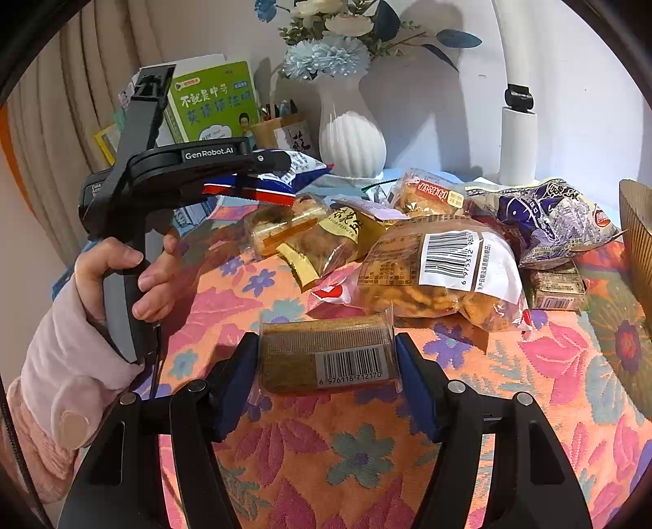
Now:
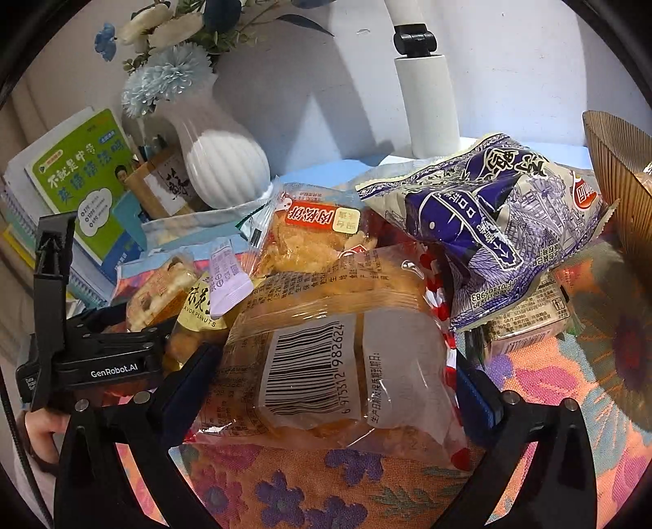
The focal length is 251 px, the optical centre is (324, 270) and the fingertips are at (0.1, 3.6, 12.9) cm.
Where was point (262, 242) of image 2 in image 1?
[395, 201]
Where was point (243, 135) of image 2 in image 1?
[375, 125]
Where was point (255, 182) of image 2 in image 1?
[375, 165]
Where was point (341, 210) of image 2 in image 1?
[452, 192]
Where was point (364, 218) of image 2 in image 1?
[467, 203]
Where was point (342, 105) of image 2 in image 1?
[452, 128]
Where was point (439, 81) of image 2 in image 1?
[529, 133]
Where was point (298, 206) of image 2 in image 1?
[424, 183]
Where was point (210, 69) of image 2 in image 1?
[367, 65]
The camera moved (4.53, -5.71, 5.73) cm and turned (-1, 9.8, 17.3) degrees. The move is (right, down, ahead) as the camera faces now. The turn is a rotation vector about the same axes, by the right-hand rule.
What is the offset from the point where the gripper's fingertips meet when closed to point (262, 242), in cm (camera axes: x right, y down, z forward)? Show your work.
In image 1: (395, 201)
Lens distortion: too large to triangulate
Depth ~ 15.2 cm
Right of the camera = (x - centre x) * depth / focal length = (262 - 324) * 15.2 / 251 = -3.8 cm
Down from the camera = (y - centre y) * depth / focal length = (242 - 270) * 15.2 / 251 = -1.7 cm
From the fingertips = (right, down, depth) - fingertips = (-3.8, -1.7, 15.2) - (0.1, 3.6, 12.9) = (-3.9, -5.3, 2.3) cm
Between the fingers? no
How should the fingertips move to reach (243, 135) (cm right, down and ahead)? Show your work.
In image 1: (375, 125)
Lens distortion: too large to triangulate
Depth ~ 23.3 cm
Right of the camera ~ -8.8 cm
Down from the camera ~ -14.6 cm
From the fingertips = (right, down, depth) - fingertips = (-8.8, -14.6, 23.3) - (0.1, 3.6, 12.9) = (-8.9, -18.2, 10.4) cm
Between the fingers? no
